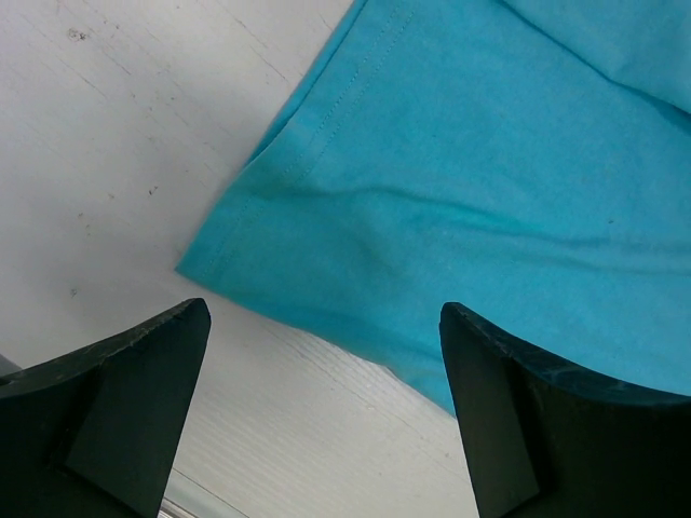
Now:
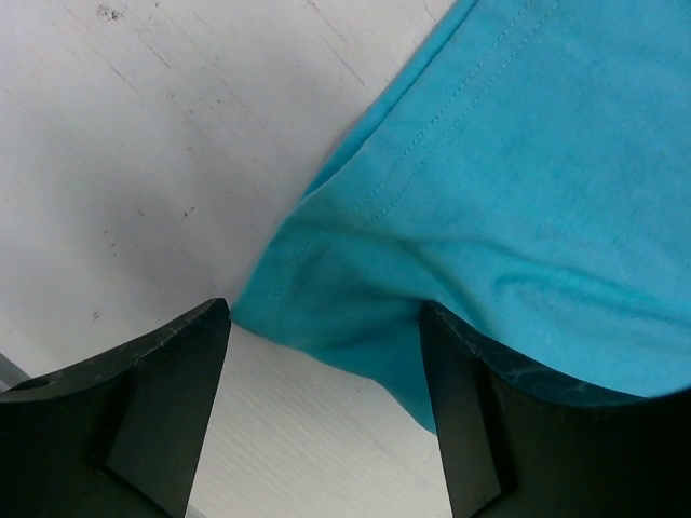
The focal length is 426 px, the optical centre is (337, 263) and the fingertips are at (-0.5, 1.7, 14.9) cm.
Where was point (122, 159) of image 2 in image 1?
[93, 151]
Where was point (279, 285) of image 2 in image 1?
[220, 242]
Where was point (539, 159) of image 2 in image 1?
[419, 124]
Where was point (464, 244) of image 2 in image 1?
[372, 193]
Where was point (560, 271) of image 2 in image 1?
[447, 207]
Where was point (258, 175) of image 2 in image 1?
[209, 155]
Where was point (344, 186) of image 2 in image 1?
[276, 154]
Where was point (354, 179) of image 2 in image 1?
[284, 148]
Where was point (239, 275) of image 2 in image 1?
[190, 236]
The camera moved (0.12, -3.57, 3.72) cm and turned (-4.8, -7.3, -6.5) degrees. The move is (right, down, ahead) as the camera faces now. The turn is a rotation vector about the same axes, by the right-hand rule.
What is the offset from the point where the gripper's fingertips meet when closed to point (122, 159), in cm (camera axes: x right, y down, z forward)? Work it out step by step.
Match in image 1: (93, 151)
Lens distortion: small
With the camera's turn undone = (93, 151) rotated by (4.8, 7.3, 6.5) degrees = (170, 97)
Shift in y = 97 - 159 = -62 px
Pixels from centre = 97 - 263 = -166 px
Depth = (focal length * move down - pixels from centre * move ahead) / shift = (426 * (-3.57) - (-166) * 3.72) / (-62) = (-1520.82 - (-617.52)) / (-62) = -903.3 / (-62) = 14.6 cm
Right of the camera = (x - centre x) * depth / focal length = (122 - 337) * 14.6 / 426 = -7.4 cm
Down from the camera = (y - centre y) * depth / focal length = (159 - 263) * 14.6 / 426 = -3.6 cm
Offset = (right, down, depth) - fingertips = (-7.4, -3.6, 14.6) - (-0.5, 1.7, 14.9) = (-6.9, -5.3, -0.3) cm
Between the fingers? no
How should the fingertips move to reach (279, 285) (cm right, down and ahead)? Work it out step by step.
Match in image 1: (220, 242)
Lens distortion: small
With the camera's turn undone = (220, 242) rotated by (4.8, 7.3, 6.5) degrees = (281, 197)
Shift in y = 197 - 285 = -88 px
Pixels from centre = 197 - 263 = -66 px
Depth = (focal length * move down - pixels from centre * move ahead) / shift = (426 * (-3.57) - (-66) * 3.72) / (-88) = (-1520.82 - (-245.52)) / (-88) = -1275.3 / (-88) = 14.5 cm
Right of the camera = (x - centre x) * depth / focal length = (279 - 337) * 14.5 / 426 = -2.0 cm
Down from the camera = (y - centre y) * depth / focal length = (285 - 263) * 14.5 / 426 = 0.7 cm
Offset = (right, down, depth) - fingertips = (-2.0, 0.7, 14.5) - (-0.5, 1.7, 14.9) = (-1.5, -1.0, -0.4) cm
Between the fingers? maybe
